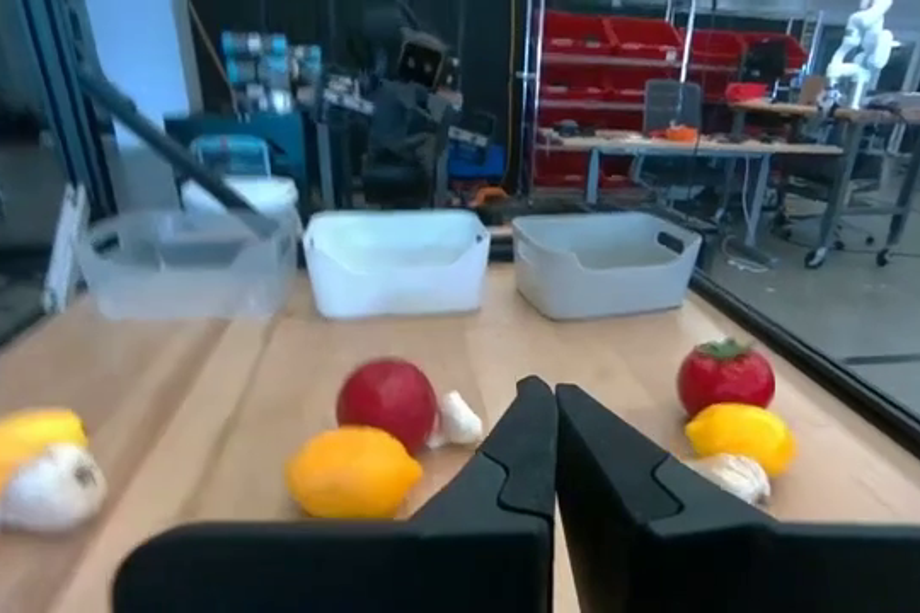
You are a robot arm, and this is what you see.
### is the red tomato at pixel (x=724, y=375) sitting to the left of the fingers? Yes or no?
no

### Holding the garlic bulb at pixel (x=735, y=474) in place, does the gripper have to shift left to align with it horizontally? Yes or no?
no

### To head to the red tomato at pixel (x=724, y=375), should the garlic bulb move down or up in the image?
up

